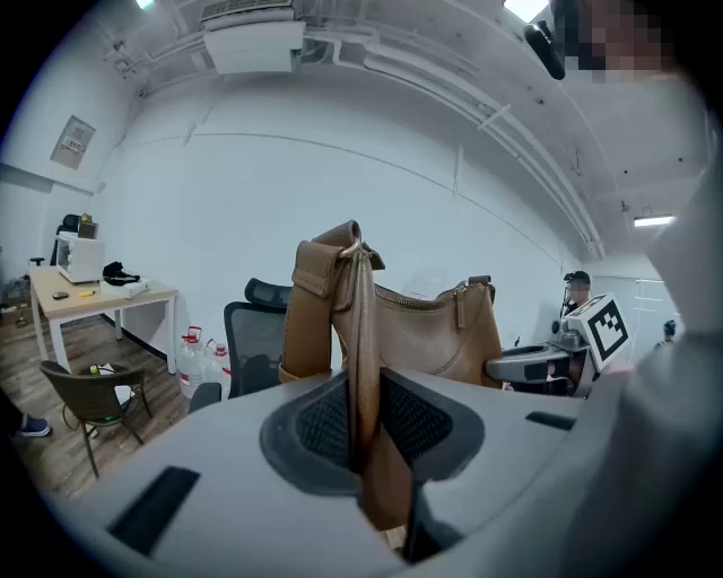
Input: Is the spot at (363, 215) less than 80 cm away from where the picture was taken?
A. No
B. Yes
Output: A
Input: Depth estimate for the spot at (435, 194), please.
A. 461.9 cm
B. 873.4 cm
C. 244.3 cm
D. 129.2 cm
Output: D
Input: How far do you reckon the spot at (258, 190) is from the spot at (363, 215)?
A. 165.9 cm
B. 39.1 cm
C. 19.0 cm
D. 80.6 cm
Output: D
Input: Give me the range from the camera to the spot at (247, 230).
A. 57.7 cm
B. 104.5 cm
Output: B
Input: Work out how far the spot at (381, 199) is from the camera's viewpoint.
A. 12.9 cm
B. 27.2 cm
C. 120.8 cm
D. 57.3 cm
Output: C
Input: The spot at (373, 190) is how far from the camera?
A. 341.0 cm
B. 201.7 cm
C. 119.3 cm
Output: C
